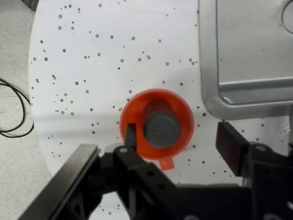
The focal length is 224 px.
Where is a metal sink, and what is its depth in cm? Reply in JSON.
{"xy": [208, 76], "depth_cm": 20.2}
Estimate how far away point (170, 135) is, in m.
0.16
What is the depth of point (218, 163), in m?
0.23
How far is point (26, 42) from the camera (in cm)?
75.9
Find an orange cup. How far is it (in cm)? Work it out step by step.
Position in the image: (187, 121)
Endpoints: (125, 105), (188, 143)
Size in the image = √((188 − 125)² + (143 − 105)²) = 74 px
Actual size ≈ 5.8 cm
Depth = focal length × actual size ÷ size in the image = 224 × 5.8 ÷ 74 = 17.6 cm
